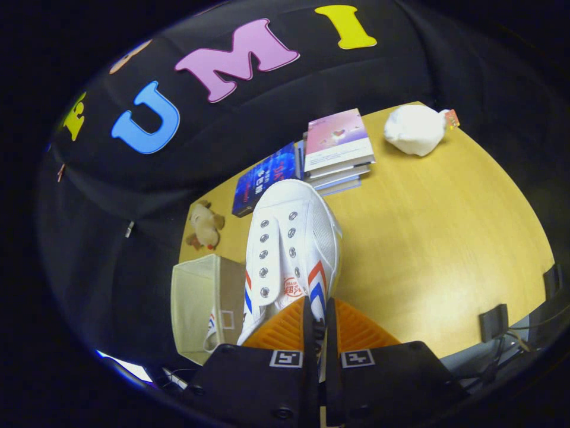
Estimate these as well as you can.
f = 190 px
If you stretched a string from the surface at column 408, row 281 straight to the surface at column 376, row 277, how long would it be? Use centimeters.
6.4

Report the depth value at the surface at column 162, row 167. Use centimeters.
78.3

At what distance from the camera does the surface at column 376, row 277 appear? Use centimeters.
31.4

What's the depth of the surface at column 263, row 219 in this frame? Use centimeters.
18.4

Which of the two, the surface at column 372, row 123 or the surface at column 452, row 247, is further from the camera?
surface at column 372, row 123

How far off is the surface at column 372, row 123 from the surface at column 263, row 219? Use centimeters.
61.0

What depth would a depth sensor at the camera report for the surface at column 446, row 331? Use centimeters.
17.5

